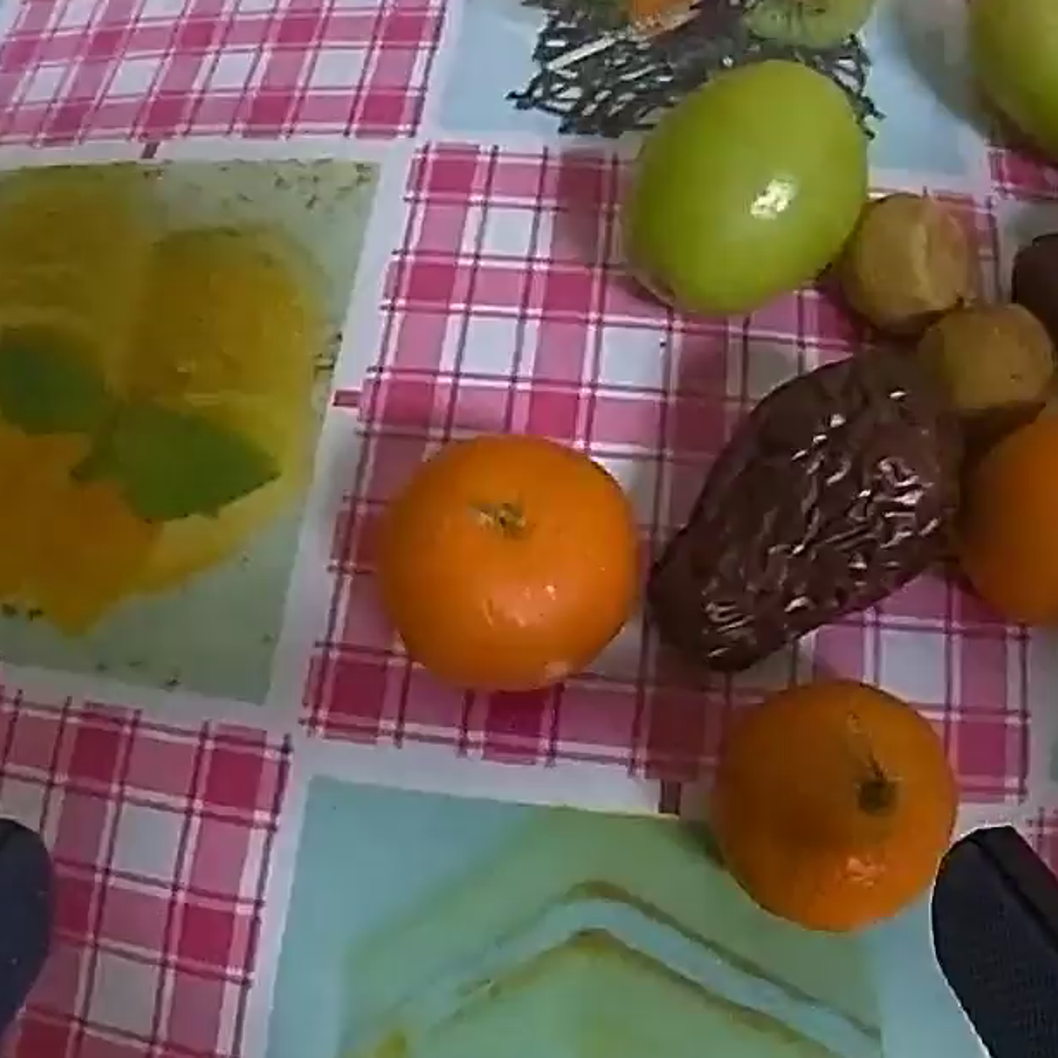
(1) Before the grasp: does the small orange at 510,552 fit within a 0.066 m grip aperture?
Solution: yes
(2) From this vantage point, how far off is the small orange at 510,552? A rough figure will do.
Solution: Roughly 15 cm.
